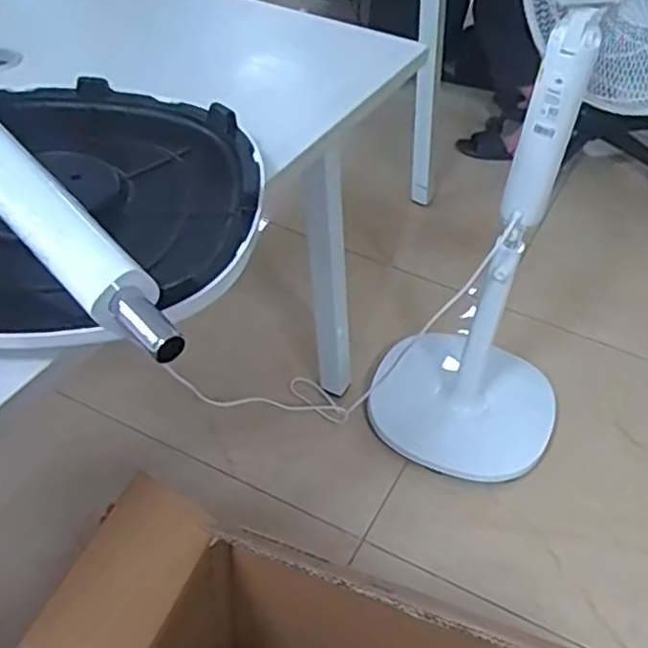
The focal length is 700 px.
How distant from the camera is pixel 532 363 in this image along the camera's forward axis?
159.7 centimetres

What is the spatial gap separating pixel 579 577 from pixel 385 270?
121.7 centimetres

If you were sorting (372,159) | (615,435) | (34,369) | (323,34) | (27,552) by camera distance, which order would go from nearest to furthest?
(34,369) → (27,552) → (323,34) → (615,435) → (372,159)

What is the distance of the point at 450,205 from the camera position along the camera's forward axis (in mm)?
2335

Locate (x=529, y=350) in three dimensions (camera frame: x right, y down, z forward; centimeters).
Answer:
(48.5, 6.7, 164.3)

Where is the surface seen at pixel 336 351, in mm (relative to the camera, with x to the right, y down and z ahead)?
(29, 62, 1492)

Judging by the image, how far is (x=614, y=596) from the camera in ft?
4.02

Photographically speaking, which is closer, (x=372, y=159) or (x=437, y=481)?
(x=437, y=481)

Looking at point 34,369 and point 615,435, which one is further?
point 615,435

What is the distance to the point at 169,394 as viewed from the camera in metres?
1.37

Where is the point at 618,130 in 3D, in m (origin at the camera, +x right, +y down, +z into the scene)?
(0.956, -0.617, 2.314)

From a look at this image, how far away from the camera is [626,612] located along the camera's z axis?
3.958 ft

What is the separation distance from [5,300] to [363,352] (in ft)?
6.10

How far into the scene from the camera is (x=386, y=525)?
1298 millimetres

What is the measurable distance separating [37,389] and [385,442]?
96.6cm

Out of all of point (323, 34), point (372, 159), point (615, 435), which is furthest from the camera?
point (372, 159)

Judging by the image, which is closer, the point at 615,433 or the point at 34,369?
the point at 34,369

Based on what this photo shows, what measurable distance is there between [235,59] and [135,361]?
0.57 meters

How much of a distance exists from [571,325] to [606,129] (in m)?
0.86

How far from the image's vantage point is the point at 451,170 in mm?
2279

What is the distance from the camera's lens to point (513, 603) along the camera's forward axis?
122.4cm

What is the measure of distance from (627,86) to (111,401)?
1.03 m

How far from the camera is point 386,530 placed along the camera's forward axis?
1294 millimetres
